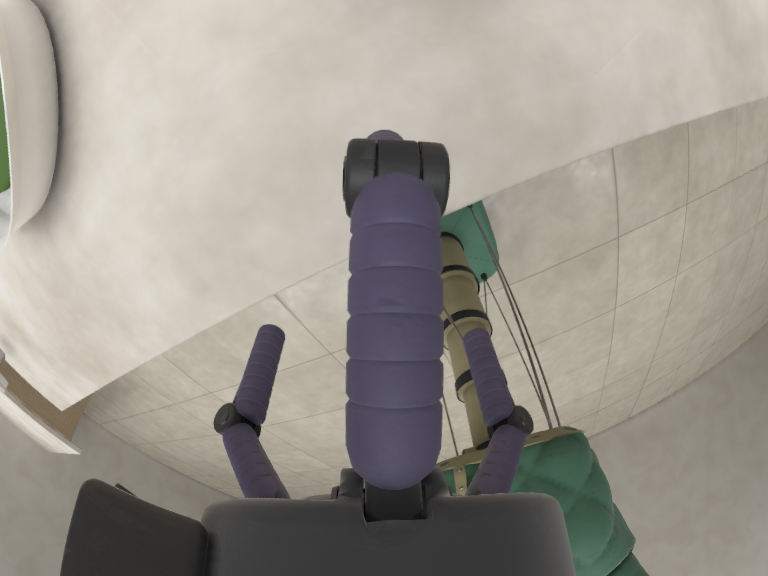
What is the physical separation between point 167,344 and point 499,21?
592mm

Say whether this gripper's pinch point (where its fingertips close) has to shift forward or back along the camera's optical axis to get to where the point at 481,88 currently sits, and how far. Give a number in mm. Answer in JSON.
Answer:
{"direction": "forward", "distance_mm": 93}

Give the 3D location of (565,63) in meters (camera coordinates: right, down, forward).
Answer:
(0.165, -0.204, 0.200)

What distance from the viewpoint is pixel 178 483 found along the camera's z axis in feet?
12.398

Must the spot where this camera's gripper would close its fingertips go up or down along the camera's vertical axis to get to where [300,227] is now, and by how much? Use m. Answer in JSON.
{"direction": "up", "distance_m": 0.061}

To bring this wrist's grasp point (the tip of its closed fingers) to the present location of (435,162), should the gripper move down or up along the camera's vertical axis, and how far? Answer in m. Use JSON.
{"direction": "up", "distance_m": 0.019}

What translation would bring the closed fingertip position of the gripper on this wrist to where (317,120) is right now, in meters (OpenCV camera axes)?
(-0.054, -0.144, 0.109)

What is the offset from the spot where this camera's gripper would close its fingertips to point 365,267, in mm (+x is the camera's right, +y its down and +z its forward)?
(0, -3, -89)

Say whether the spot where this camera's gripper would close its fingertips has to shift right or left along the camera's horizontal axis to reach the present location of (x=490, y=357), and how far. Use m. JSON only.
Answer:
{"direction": "right", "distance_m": 0.050}

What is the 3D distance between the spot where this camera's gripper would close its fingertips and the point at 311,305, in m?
1.515

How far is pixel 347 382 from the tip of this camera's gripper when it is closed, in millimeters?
91

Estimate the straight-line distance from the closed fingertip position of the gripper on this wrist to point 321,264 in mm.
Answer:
215

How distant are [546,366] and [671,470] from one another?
2.941 meters

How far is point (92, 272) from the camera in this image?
32.2 centimetres

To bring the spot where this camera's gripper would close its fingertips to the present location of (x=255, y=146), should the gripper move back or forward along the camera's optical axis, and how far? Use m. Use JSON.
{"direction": "forward", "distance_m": 0.119}

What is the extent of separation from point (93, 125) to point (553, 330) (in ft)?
7.135

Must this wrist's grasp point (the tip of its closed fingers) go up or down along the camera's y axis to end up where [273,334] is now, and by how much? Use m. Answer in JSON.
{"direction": "down", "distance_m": 0.021}

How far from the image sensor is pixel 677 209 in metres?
1.237

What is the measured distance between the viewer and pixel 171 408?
93.96 inches

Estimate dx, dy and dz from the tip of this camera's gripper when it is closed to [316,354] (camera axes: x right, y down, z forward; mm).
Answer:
(-406, 403, 1715)
